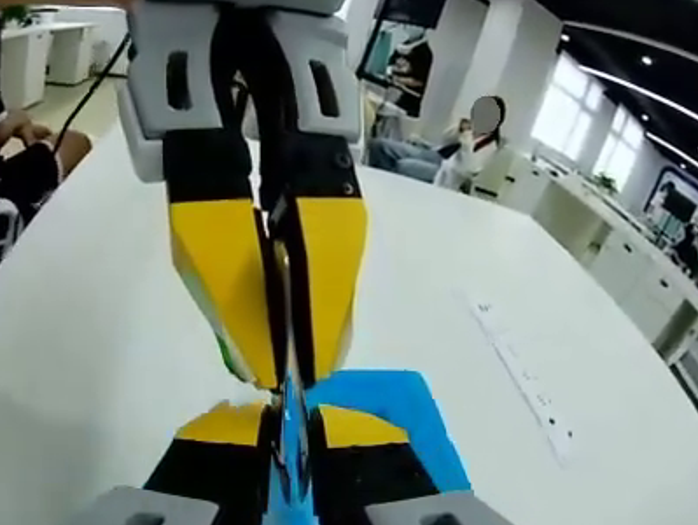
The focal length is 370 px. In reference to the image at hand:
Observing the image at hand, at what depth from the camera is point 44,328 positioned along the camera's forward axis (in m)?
0.227

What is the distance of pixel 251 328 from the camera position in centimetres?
8.3

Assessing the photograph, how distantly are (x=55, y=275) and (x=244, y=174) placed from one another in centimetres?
31.3

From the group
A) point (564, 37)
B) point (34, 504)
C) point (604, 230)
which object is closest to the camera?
point (34, 504)

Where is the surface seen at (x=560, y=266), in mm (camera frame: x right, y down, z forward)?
(530, 18, 817)

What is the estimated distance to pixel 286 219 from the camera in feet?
0.323

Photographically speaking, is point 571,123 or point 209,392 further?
point 571,123

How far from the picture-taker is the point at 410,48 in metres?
2.259

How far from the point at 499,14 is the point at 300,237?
15.644 ft

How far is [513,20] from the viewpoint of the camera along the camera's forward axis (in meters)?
3.226

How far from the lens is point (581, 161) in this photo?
4988 millimetres

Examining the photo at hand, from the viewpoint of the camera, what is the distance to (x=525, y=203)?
3023 mm

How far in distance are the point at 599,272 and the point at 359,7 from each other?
3.637 meters

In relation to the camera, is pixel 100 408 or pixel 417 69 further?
pixel 417 69

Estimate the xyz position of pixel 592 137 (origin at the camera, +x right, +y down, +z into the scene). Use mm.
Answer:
(4011, -1889, 4809)

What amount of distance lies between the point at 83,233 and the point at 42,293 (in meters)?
0.105

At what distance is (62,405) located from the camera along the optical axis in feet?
0.621

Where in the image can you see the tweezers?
(293, 403)
